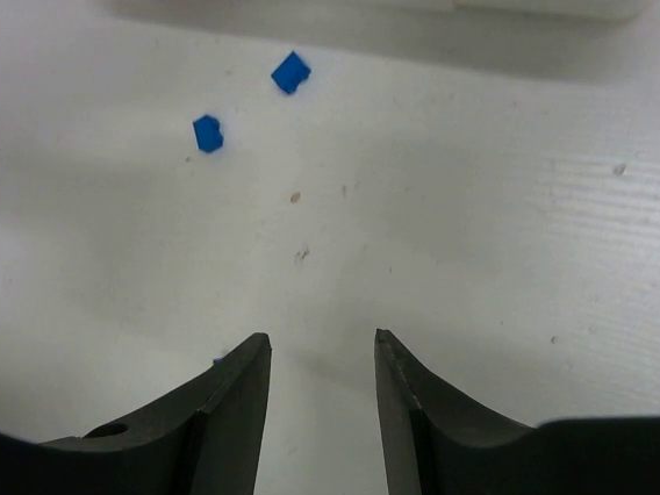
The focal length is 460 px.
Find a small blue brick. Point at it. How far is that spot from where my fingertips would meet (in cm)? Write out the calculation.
Where the fingertips would meet: pixel (322, 341), depth ≈ 14.9 cm
Small blue brick: pixel (293, 70), depth ≈ 20.8 cm
Forward = object depth − fingertip depth = 20.8 − 14.9 = 5.9 cm
Right of the fingertips ≈ -1.5 cm
Down from the fingertips ≈ -11.6 cm
Distance = √(forward² + right² + down²) = √(5.9² + (-1.5)² + (-11.6)²) = 13.1 cm
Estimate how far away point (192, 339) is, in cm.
23.6
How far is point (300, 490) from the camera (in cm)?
20.6
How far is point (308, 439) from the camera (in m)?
0.205
